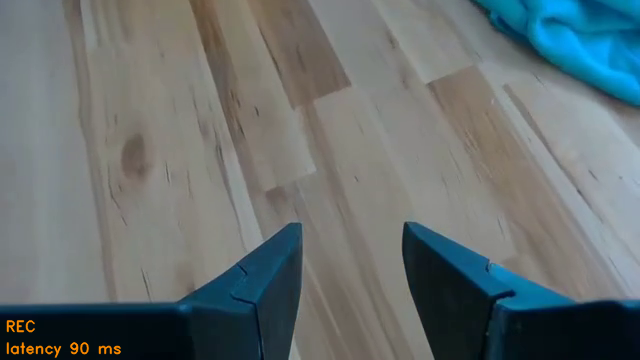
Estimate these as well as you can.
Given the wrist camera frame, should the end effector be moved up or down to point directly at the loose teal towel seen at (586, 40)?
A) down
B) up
B
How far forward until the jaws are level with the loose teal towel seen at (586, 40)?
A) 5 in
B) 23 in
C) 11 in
A
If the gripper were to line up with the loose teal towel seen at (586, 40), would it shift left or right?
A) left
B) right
B
